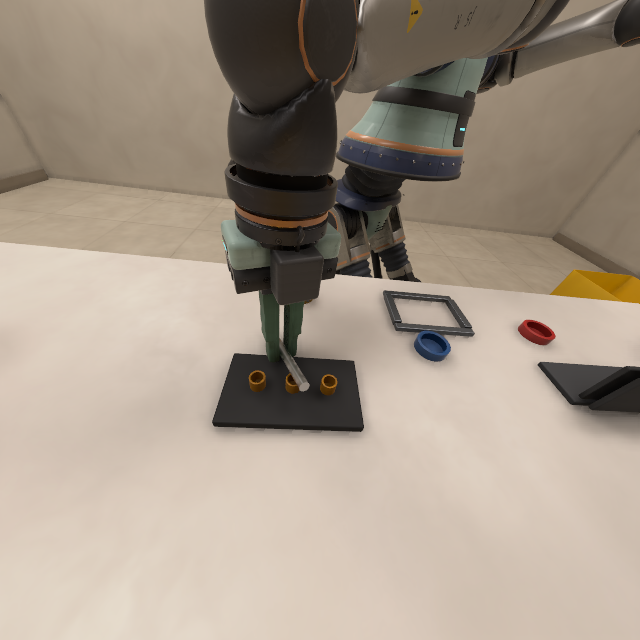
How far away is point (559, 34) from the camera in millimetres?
553

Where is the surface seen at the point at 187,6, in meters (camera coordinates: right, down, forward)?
(-1.041, -2.463, 1.860)

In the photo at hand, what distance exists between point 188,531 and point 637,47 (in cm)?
421.2

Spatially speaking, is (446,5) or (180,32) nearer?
(446,5)

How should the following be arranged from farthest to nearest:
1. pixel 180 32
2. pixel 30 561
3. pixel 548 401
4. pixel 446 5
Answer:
pixel 180 32, pixel 548 401, pixel 30 561, pixel 446 5

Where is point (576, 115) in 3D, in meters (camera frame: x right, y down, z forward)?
(2.535, -2.021, 2.340)

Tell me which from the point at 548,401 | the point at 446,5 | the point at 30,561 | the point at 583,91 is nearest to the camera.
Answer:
the point at 446,5

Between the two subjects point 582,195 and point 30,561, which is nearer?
point 30,561

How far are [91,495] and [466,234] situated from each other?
3.563 metres

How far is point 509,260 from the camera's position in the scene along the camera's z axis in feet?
8.118

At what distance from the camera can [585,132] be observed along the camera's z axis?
2.432m

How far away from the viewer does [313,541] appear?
16.9 centimetres

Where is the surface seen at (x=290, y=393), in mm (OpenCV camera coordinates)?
(-30, 74, 240)

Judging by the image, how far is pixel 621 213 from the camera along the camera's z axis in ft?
8.250

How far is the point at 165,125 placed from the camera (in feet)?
7.701

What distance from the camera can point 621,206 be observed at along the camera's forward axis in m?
2.519

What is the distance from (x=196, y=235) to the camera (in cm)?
205.9

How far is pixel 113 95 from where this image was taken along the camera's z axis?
7.206ft

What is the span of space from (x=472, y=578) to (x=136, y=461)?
264 mm

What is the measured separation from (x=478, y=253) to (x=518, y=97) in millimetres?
1443

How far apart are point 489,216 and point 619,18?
9.808ft

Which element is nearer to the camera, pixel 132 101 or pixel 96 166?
pixel 132 101

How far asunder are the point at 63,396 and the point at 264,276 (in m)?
0.230
